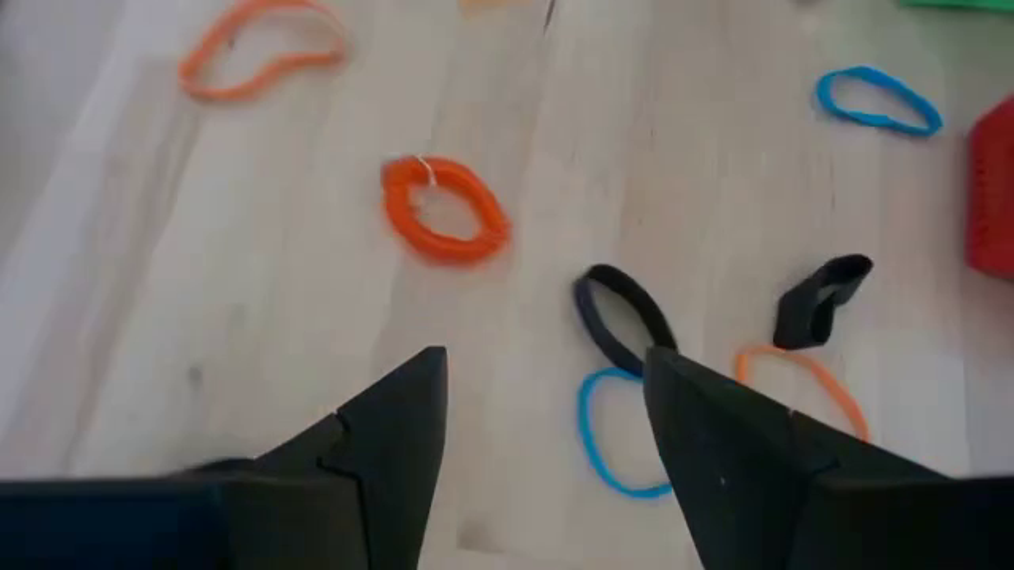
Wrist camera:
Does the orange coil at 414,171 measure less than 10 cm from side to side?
Yes.
